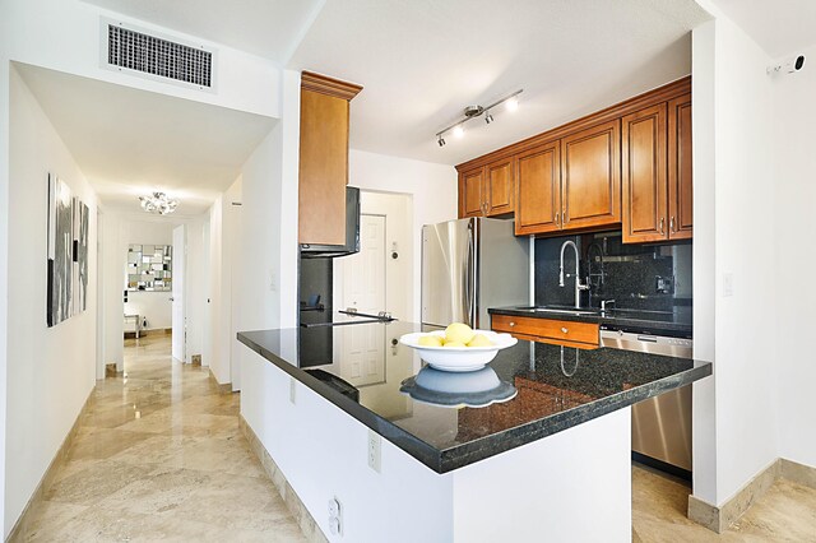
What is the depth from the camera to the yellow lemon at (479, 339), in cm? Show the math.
Edges: (468, 342), (492, 342)
Physical span parallel to the image plane ~ 6.4 cm
Span in the image = 492 - 468 = 24 px
Focal length ~ 420 px
Distance = focal length * physical span / span in the image = 420 * 6.4 / 24 = 112.0 cm
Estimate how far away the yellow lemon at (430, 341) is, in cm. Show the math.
Edges: (418, 340), (443, 340)
Physical span parallel to the image plane ~ 6.8 cm
Span in the image = 443 - 418 = 25 px
Distance = focal length * physical span / span in the image = 420 * 6.8 / 25 = 114.2 cm
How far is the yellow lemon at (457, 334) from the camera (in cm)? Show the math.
Edges: (444, 333), (474, 333)
Physical span parallel to the image plane ~ 7.9 cm
Span in the image = 474 - 444 = 30 px
Distance = focal length * physical span / span in the image = 420 * 7.9 / 30 = 110.6 cm
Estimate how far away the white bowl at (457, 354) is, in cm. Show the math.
Edges: (398, 342), (517, 342)
Physical span parallel to the image plane ~ 30.9 cm
Span in the image = 517 - 398 = 119 px
Distance = focal length * physical span / span in the image = 420 * 30.9 / 119 = 109.1 cm
